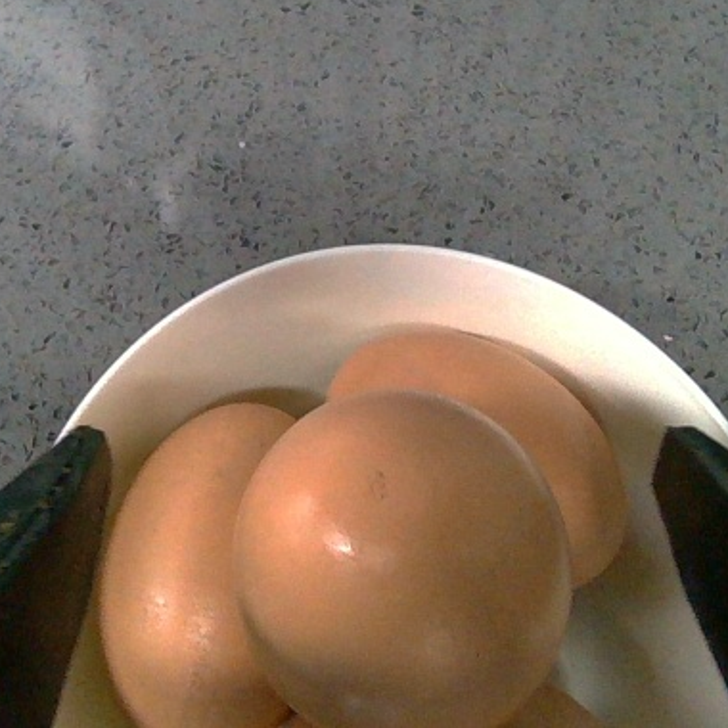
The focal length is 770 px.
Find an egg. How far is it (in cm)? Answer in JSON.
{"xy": [403, 573], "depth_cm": 7.7}
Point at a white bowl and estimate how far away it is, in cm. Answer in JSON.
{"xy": [271, 334], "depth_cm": 13.7}
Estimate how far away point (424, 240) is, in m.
0.192
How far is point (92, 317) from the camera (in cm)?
18.5
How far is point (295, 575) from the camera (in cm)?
7.9
